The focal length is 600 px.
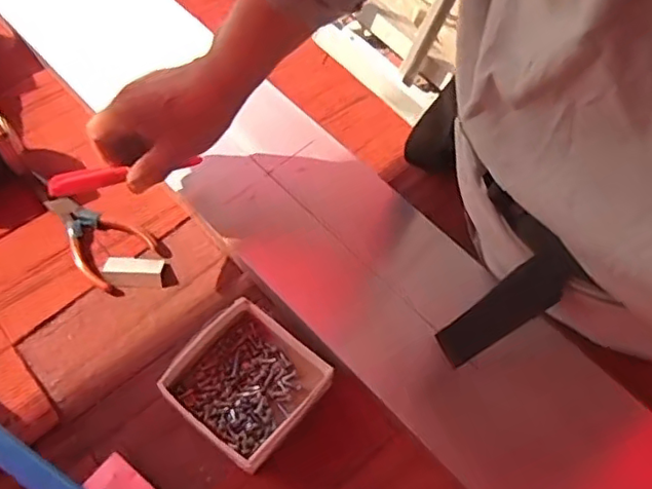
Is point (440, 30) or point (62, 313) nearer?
point (62, 313)

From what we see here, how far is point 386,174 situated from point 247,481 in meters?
0.313

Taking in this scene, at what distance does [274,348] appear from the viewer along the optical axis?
49.9 centimetres

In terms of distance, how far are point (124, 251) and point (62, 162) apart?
0.451 ft

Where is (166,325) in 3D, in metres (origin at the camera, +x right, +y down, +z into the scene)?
(-0.136, 0.069, 0.513)

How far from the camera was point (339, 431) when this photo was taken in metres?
0.475

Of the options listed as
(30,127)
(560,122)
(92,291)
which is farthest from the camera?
(30,127)

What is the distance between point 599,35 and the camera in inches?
9.28

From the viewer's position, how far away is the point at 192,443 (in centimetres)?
46.5

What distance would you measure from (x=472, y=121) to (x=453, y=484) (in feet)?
0.929

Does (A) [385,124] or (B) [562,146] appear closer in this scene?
(B) [562,146]

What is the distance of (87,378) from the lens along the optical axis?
488 mm

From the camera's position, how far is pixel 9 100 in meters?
0.603

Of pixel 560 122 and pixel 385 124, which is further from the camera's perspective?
pixel 385 124

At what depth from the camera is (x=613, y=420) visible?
0.595 m

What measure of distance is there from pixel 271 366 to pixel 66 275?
0.199m

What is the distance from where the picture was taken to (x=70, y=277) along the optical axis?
52.3 centimetres

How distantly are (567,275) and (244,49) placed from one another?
265 mm

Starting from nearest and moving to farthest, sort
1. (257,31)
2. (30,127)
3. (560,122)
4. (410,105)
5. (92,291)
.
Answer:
1. (560,122)
2. (257,31)
3. (92,291)
4. (30,127)
5. (410,105)

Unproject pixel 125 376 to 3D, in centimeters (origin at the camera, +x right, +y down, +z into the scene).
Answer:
(-16.4, 10.8, 49.0)

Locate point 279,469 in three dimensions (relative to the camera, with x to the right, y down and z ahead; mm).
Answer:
(-35, 173, 458)

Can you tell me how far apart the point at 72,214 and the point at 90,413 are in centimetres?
18.2

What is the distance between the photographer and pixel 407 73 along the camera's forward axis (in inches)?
59.82
